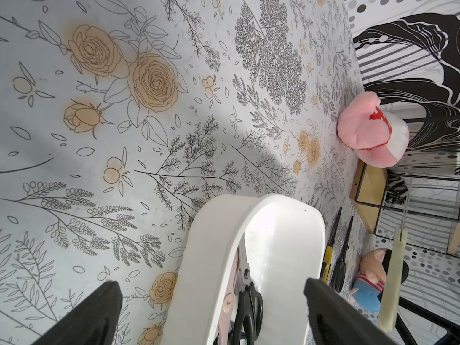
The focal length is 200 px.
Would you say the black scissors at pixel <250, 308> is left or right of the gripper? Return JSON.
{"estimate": "right"}
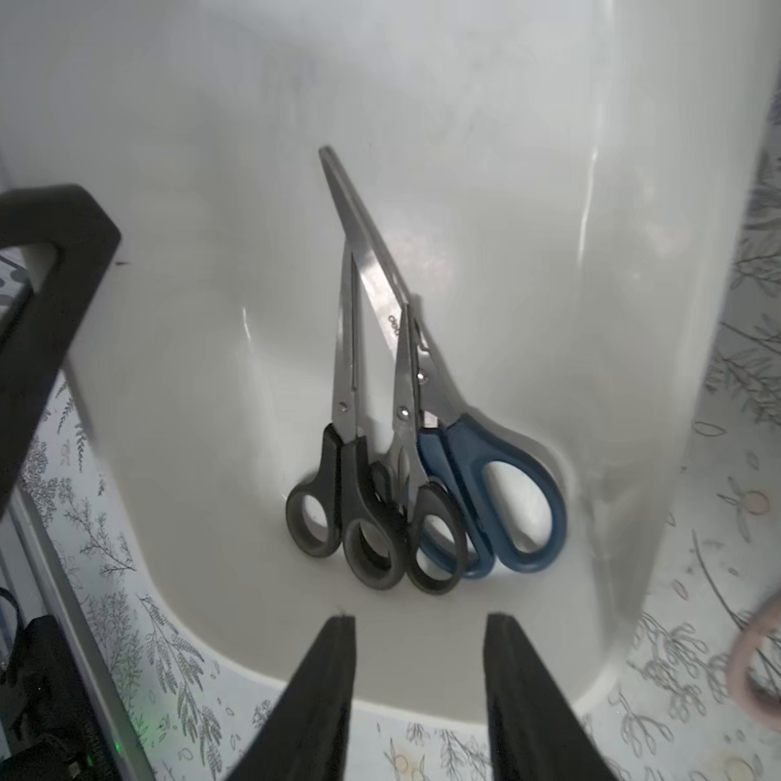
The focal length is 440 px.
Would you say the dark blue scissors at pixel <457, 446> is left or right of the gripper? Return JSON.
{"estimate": "right"}
